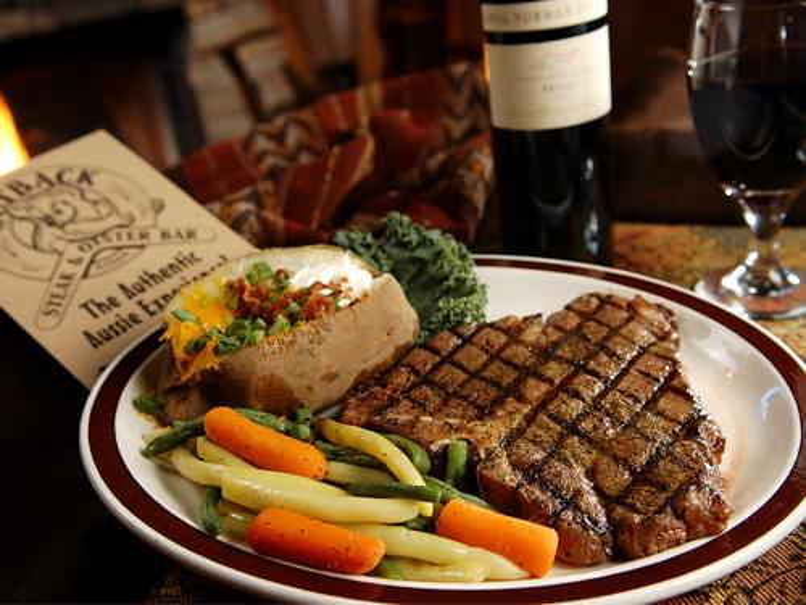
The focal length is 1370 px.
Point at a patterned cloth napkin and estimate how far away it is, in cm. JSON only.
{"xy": [355, 163], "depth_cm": 82.8}
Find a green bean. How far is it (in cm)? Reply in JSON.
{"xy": [394, 491], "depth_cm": 53.8}
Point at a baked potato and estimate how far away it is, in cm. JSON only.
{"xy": [282, 333], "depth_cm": 61.9}
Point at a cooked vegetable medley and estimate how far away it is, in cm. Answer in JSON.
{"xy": [347, 497], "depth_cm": 54.1}
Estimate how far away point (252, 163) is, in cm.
90.6
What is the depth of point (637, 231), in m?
0.823
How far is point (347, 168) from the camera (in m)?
0.825
